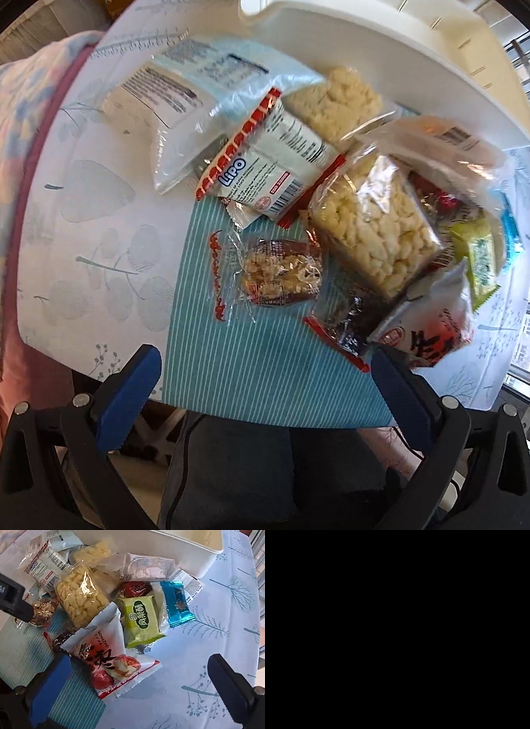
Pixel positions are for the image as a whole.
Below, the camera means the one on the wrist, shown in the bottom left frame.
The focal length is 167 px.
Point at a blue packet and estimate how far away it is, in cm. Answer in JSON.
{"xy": [176, 604], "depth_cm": 22.0}
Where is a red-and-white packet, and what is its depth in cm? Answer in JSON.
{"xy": [108, 656], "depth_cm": 18.6}
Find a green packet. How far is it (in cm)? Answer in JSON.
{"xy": [142, 620], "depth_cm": 20.4}
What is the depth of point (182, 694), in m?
0.227
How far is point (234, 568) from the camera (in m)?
0.379
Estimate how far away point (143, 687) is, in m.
0.229
